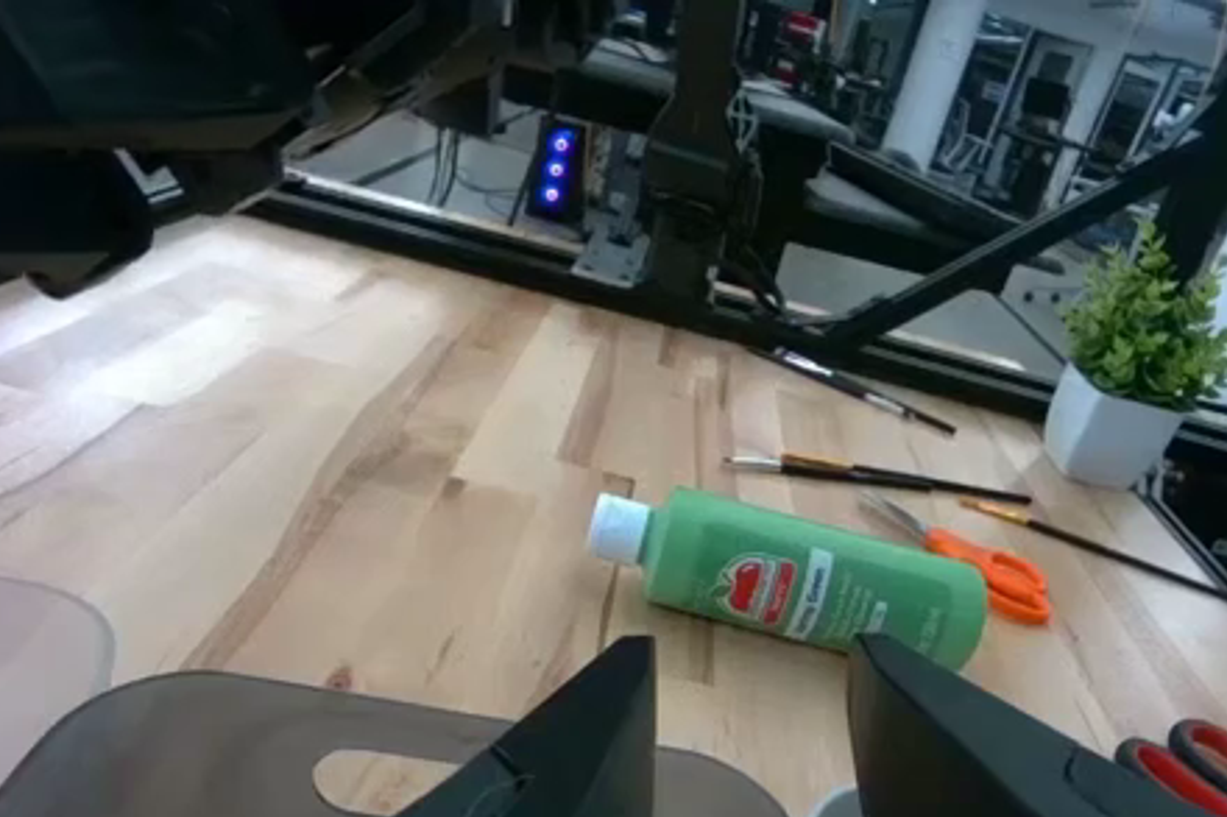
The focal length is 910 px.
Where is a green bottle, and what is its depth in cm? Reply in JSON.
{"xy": [810, 581], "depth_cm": 35.4}
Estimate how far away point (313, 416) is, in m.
0.447
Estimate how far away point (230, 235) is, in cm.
64.7
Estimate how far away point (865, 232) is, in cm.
111.8
